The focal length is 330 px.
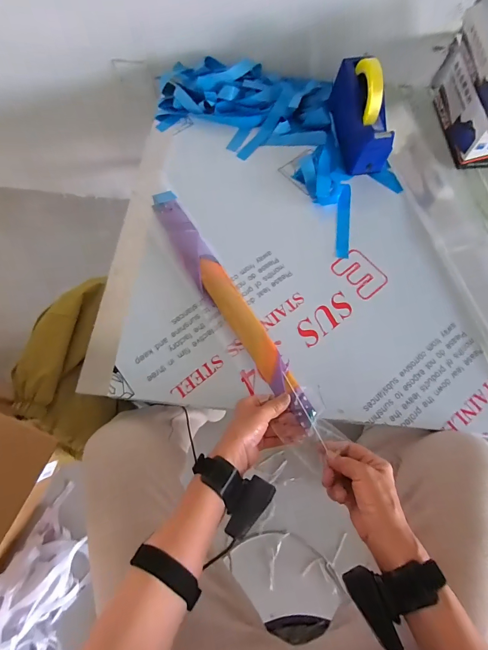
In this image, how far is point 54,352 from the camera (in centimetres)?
59.7

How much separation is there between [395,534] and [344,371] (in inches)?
9.51

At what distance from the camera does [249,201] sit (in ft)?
2.172

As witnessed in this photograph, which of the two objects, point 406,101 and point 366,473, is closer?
point 366,473

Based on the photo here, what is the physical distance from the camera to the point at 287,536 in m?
0.826

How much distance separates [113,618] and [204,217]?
588mm

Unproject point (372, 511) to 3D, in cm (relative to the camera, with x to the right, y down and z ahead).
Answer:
(14.5, 21.1, 37.3)

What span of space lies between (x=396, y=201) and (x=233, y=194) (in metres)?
0.326

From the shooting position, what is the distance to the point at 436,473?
0.444 metres

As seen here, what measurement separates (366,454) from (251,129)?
0.677 metres

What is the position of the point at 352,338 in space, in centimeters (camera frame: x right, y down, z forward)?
(18.5, 2.2, 56.4)

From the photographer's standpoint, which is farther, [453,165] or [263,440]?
[453,165]

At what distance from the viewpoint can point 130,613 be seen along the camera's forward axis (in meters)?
0.279

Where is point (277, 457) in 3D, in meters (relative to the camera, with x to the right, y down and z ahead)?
(0.090, 0.354, 0.884)

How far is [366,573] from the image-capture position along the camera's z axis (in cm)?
35.5

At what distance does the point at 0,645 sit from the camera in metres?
0.702

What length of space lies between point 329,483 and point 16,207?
1.325 meters

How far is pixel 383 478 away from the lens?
39.6 cm

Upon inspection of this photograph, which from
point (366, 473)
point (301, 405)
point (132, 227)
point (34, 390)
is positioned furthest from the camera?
point (132, 227)

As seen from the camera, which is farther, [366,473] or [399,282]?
[399,282]

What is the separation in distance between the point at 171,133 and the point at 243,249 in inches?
13.39

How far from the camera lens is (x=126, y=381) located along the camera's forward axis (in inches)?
20.99

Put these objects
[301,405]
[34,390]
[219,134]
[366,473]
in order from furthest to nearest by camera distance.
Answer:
[219,134], [34,390], [301,405], [366,473]
